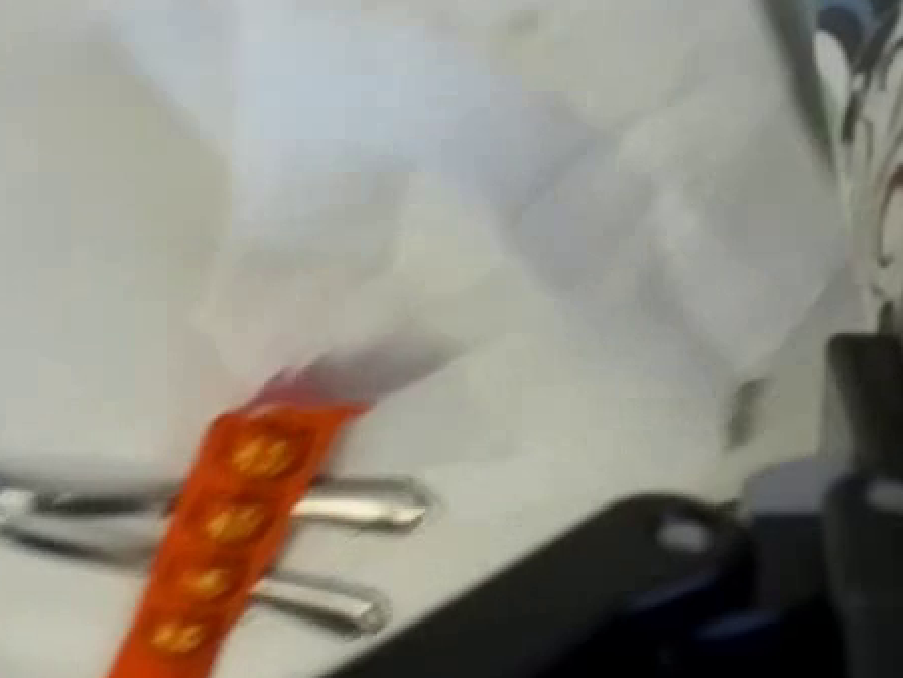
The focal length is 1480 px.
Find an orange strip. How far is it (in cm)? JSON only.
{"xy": [265, 448], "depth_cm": 35.7}
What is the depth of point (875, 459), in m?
0.137
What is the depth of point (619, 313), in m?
0.350
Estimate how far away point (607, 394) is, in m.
0.369
